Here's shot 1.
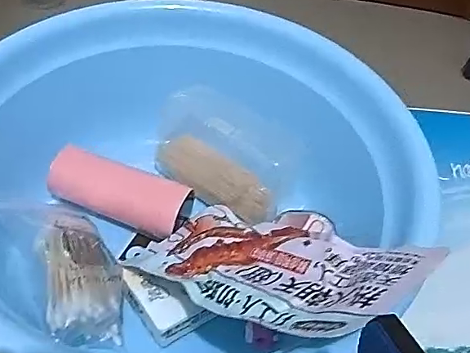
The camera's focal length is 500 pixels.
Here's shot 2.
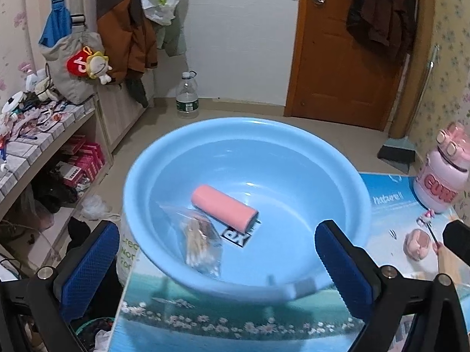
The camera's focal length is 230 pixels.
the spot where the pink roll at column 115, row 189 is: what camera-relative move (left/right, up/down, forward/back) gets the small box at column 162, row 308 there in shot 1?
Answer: left: 2.8 centimetres; up: 5.8 centimetres; forward: 4.6 centimetres
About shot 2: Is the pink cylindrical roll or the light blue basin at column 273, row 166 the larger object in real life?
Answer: the light blue basin
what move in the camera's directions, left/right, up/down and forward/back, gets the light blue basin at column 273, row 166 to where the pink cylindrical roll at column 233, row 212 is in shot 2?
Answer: left: 6.1 centimetres; down: 5.3 centimetres; back: 5.1 centimetres
